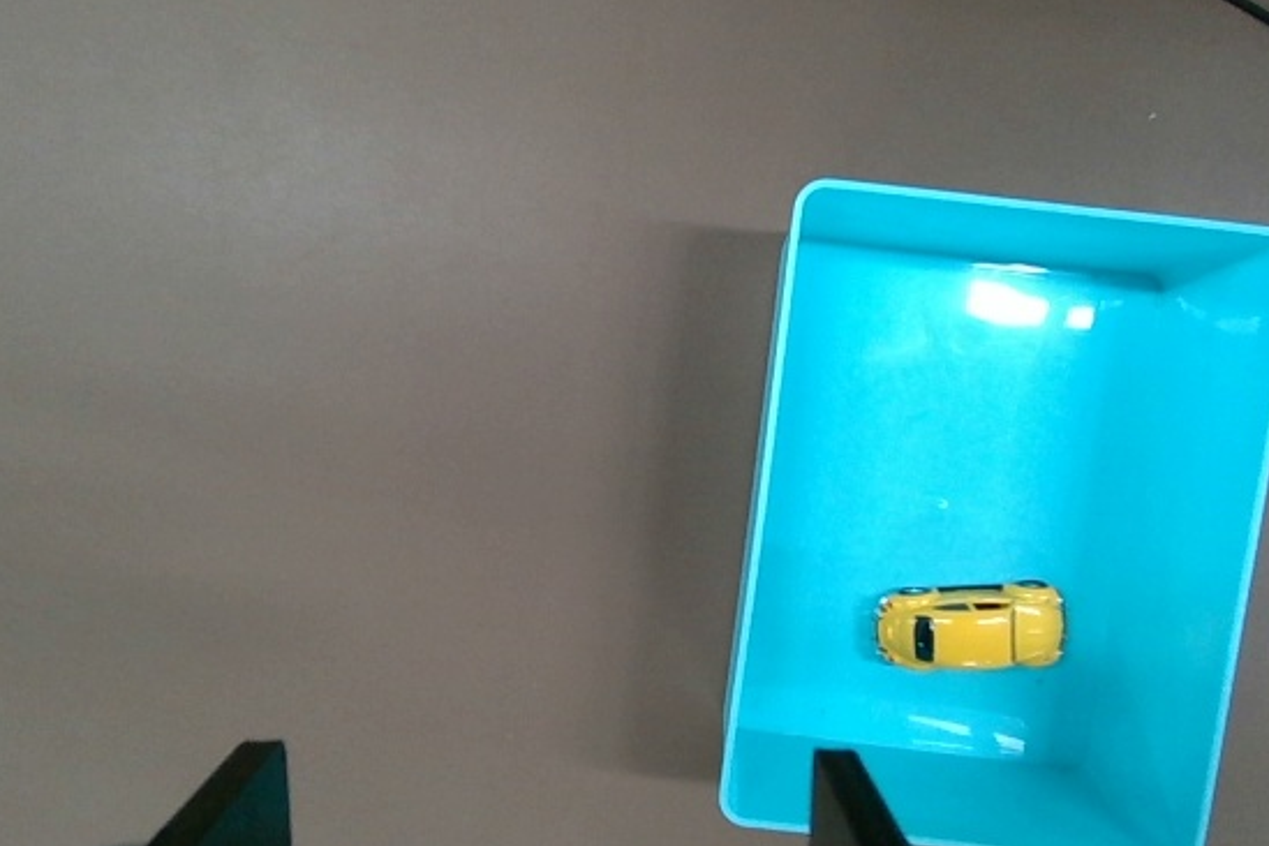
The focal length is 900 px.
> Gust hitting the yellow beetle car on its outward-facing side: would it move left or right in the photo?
left
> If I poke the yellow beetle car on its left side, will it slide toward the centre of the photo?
no
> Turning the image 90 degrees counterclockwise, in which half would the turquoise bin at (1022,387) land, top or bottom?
top
